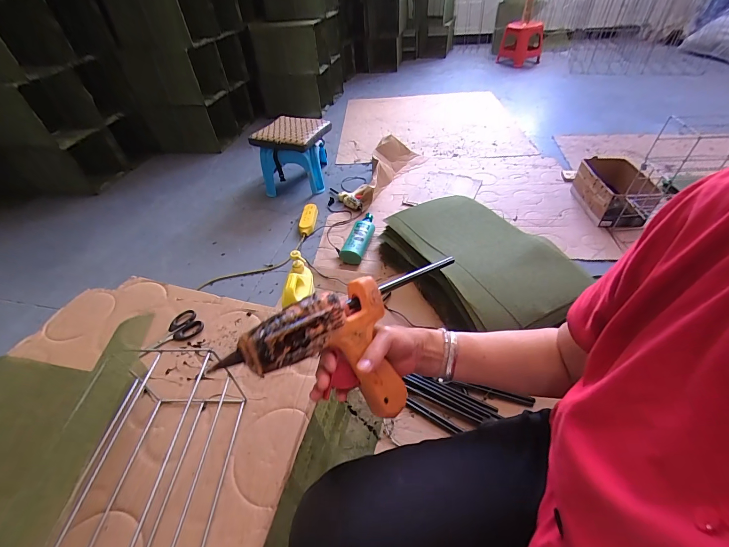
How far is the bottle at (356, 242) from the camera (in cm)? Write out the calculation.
Edges: (371, 213), (345, 264)
Real span ≈ 21.9 cm
Span in pixels = √((371 - 345)² + (264 - 213)²) = 57 px
Focal length ≈ 330 px
Depth = focal length · real span / span in pixels = 330 · 21.9 / 57 = 126.8 cm
